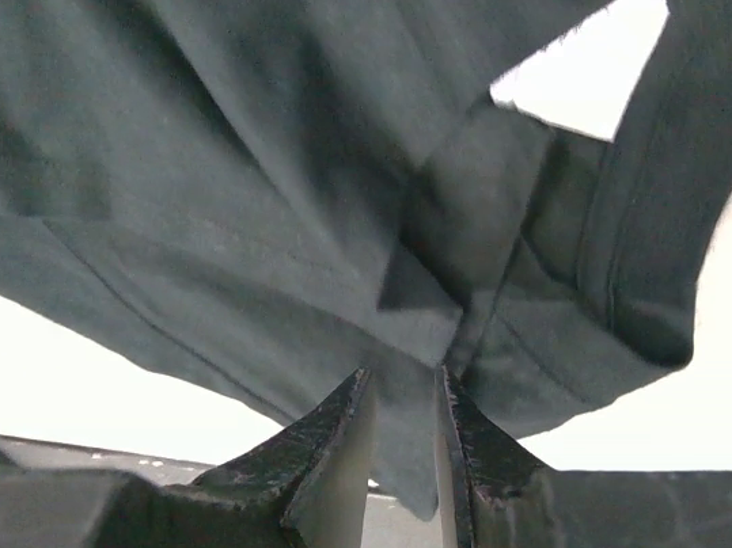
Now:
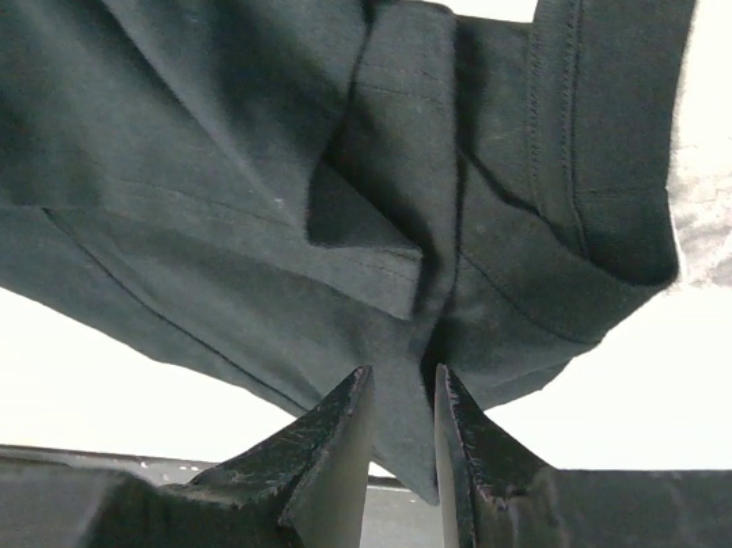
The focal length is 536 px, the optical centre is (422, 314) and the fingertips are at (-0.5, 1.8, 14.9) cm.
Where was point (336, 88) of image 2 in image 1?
[412, 165]
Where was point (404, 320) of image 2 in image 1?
[433, 368]
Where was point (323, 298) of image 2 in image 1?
[350, 337]
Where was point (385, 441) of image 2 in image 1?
[390, 464]
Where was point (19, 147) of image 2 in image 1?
[29, 156]
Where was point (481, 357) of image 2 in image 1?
[501, 405]
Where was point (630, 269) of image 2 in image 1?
[650, 348]
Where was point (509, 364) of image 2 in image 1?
[527, 414]
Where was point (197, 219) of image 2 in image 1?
[224, 247]
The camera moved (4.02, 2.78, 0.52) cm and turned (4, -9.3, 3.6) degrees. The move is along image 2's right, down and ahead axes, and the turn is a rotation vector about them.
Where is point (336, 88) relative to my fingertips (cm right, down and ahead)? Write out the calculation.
Match in image 1: (412, 165)
Lens distortion: small
Without the rotation = (412, 165) rotated by (-4, 9.3, -3.6) degrees = (491, 202)
Parallax in x = 491 - 336 = 155 px
Pixels from centre = 491 - 422 = 69 px
Depth = (focal length · move right - pixels from centre · move ahead) / parallax = (536 · 4.02 - 69 · 0.52) / 155 = (2154.72 - 35.88) / 155 = 2118.84 / 155 = 13.7 cm
Right of the camera = (x - centre x) · depth / focal length = (336 - 422) · 13.7 / 536 = -2.2 cm
Down from the camera = (y - centre y) · depth / focal length = (88 - 314) · 13.7 / 536 = -5.8 cm
From the fingertips = (right, down, depth) - fingertips = (-2.2, -5.8, 13.7) - (-0.5, 1.8, 14.9) = (-1.7, -7.6, -1.2) cm
Would closing now pinch that exact spot? no
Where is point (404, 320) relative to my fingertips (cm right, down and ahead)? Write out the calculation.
Match in image 1: (433, 368)
Lens distortion: small
Without the rotation = (433, 368) rotated by (-4, 9.3, -3.6) degrees = (526, 404)
Parallax in x = 526 - 404 = 122 px
Pixels from centre = 526 - 422 = 104 px
Depth = (focal length · move right - pixels from centre · move ahead) / parallax = (536 · 4.02 - 104 · 0.52) / 122 = (2154.72 - 54.08) / 122 = 2100.64 / 122 = 17.2 cm
Right of the camera = (x - centre x) · depth / focal length = (404 - 422) · 17.2 / 536 = -0.6 cm
Down from the camera = (y - centre y) · depth / focal length = (320 - 314) · 17.2 / 536 = 0.2 cm
From the fingertips = (right, down, depth) - fingertips = (-0.6, 0.2, 17.2) - (-0.5, 1.8, 14.9) = (-0.1, -1.6, 2.3) cm
Would closing now pinch that exact spot? no
